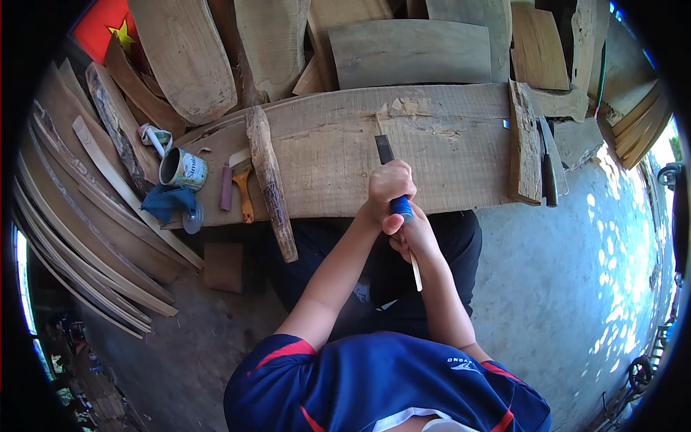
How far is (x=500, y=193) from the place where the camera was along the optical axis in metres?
0.41

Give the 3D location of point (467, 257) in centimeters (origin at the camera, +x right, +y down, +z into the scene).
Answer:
(27.6, 8.0, 46.6)

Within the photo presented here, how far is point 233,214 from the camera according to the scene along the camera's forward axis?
19.50 inches

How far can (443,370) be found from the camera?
22.0cm

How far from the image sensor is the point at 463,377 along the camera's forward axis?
0.658ft

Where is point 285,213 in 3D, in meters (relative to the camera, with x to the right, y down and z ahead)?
(-0.133, -0.019, 0.442)

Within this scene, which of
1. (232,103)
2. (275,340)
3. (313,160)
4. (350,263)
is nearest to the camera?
(275,340)

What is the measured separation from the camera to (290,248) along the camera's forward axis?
1.424 feet

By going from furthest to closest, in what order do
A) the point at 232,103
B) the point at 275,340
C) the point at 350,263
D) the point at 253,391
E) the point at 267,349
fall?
the point at 232,103
the point at 350,263
the point at 275,340
the point at 267,349
the point at 253,391

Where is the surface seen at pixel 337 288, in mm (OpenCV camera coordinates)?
(-22, 117, 383)

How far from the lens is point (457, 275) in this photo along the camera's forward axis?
46.5 cm

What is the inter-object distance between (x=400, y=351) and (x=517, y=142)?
1.660 feet

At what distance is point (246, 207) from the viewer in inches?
18.96

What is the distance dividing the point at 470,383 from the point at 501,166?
454 mm

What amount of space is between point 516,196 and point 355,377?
46.0cm

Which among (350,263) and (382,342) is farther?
(350,263)

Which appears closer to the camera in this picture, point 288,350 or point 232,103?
point 288,350

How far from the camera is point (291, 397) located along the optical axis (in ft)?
0.53

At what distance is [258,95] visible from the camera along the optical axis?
1.837 feet

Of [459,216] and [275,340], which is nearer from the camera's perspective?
[275,340]

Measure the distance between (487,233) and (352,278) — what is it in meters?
0.59

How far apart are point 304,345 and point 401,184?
0.845 feet

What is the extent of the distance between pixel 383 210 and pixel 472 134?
1.068 ft
